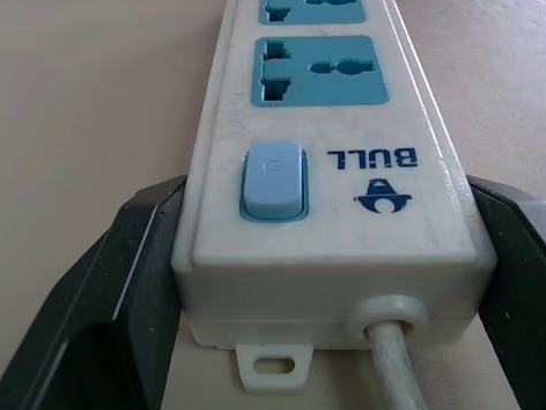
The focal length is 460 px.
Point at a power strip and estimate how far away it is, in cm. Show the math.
Location: (330, 97)
Edges: (186, 189), (438, 112)
Span in the image = sqrt((438 - 186)^2 + (189 - 112)^2) = 264 px
Real span: about 5.9 cm
Distance = focal length * real span / span in the image = 460 * 5.9 / 264 = 10.3 cm
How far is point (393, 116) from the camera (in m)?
0.104
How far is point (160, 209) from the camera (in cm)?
8.2
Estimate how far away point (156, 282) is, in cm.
7.3
